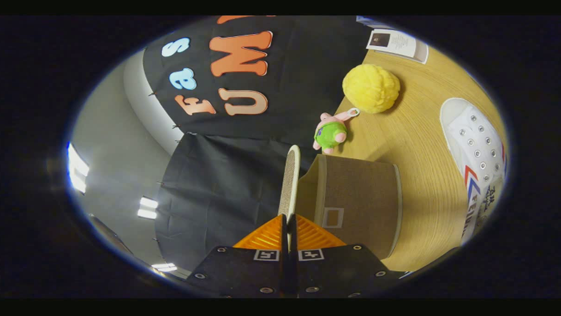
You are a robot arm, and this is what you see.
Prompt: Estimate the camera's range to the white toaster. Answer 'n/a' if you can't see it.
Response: n/a

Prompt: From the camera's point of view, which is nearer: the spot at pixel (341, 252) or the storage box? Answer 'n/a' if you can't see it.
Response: The spot at pixel (341, 252).

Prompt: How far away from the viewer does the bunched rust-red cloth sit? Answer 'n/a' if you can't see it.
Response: n/a

